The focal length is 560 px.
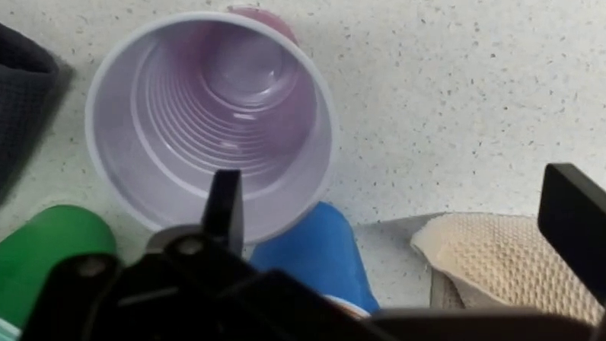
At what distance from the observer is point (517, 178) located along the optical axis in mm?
332

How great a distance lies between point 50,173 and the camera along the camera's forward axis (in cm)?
33.9

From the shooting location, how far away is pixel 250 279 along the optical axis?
3.88 inches

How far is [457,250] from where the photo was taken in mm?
316

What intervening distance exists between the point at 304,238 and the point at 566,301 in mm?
146

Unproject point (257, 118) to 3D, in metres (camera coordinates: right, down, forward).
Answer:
(-0.024, -0.028, 0.297)

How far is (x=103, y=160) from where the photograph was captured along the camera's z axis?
8.56 inches

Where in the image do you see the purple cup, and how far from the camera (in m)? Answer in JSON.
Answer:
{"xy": [206, 113], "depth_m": 0.294}

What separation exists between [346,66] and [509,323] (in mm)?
227

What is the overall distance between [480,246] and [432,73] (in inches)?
3.97

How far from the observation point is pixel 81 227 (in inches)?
13.09

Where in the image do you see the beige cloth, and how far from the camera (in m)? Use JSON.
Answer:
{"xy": [499, 252], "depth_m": 0.320}

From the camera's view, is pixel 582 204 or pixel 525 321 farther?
pixel 582 204

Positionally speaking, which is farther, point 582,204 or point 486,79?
point 486,79

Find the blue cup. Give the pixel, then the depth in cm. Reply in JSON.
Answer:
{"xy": [317, 252], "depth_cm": 27.4}

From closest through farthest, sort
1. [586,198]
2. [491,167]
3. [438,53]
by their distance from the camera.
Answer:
1. [586,198]
2. [438,53]
3. [491,167]

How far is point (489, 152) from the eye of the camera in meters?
0.326

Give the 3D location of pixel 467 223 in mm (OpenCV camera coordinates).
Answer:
(95, 30, 329)

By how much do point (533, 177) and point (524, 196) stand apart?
13mm

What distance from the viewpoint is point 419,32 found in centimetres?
29.8
